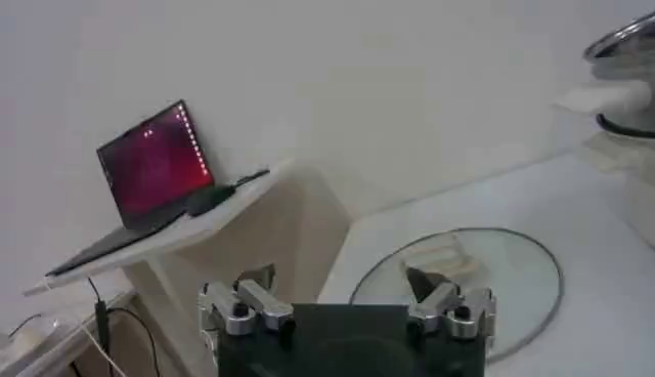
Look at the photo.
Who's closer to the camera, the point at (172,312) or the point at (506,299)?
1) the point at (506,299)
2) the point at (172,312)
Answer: 1
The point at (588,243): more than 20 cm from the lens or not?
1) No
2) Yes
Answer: 2
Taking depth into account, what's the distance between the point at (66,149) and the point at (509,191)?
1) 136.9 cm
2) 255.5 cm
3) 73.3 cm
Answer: 1
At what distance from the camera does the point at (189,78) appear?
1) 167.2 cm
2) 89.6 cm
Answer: 2
